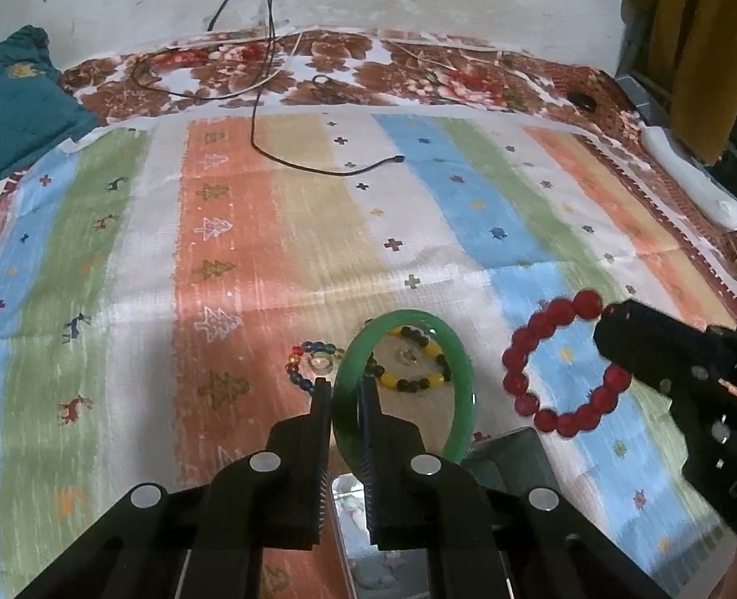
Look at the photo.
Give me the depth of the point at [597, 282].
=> Maybe 44.3 centimeters.
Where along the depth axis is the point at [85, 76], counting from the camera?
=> It's about 58.8 centimeters away.
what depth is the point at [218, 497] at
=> About 6.5 centimeters.
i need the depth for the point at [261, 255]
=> Close to 38.3 centimeters.
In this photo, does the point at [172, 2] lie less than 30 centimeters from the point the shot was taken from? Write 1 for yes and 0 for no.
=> 0
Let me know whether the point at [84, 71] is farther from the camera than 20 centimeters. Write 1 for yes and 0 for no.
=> 1
